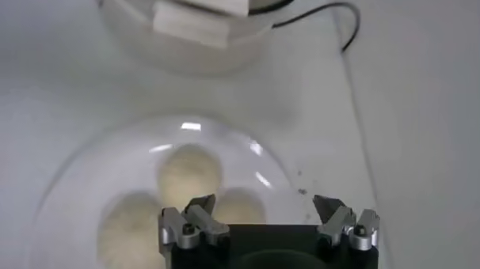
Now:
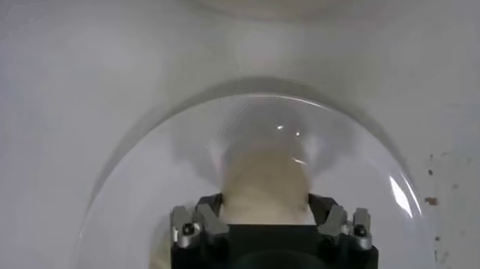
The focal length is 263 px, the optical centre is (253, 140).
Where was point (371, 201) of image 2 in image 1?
[262, 199]
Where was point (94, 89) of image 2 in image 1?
[56, 118]
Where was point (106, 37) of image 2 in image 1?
[72, 84]
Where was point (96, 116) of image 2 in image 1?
[55, 137]
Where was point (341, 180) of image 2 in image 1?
[242, 185]
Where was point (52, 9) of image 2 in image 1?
[29, 62]
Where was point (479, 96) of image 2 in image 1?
[323, 137]
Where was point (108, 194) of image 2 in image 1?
[63, 190]
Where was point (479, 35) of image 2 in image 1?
[318, 103]
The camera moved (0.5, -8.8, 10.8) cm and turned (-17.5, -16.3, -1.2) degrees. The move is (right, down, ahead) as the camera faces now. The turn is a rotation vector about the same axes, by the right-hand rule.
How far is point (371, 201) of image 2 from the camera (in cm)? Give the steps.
Same point in image 1: (262, 199)
Lens distortion: small
Corrected for the turn = (262, 199) rotated by (17.5, 16.3, 1.2) degrees = (339, 119)
Shift in y = 119 - 201 = -82 px
Pixels from centre = 119 - 140 = -21 px
Depth = (focal length × move down - pixels from centre × move ahead) / shift = (263 × (-8.8) - (-21) × 10.8) / (-82) = (-2314.4 - (-226.8)) / (-82) = -2087.6 / (-82) = 25.5 cm
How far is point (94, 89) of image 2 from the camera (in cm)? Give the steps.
Same point in image 1: (56, 118)
Lens distortion: small
Corrected for the turn = (56, 118) rotated by (17.5, 16.3, 1.2) degrees = (147, 39)
Shift in x = 147 - 94 = 53 px
Pixels from centre = 147 - 253 = -106 px
Depth = (focal length × move right - pixels from centre × move ahead) / shift = (263 × 0.5 - (-106) × 10.8) / 53 = (131.5 - (-1144.8)) / 53 = 1276.3 / 53 = 24.1 cm
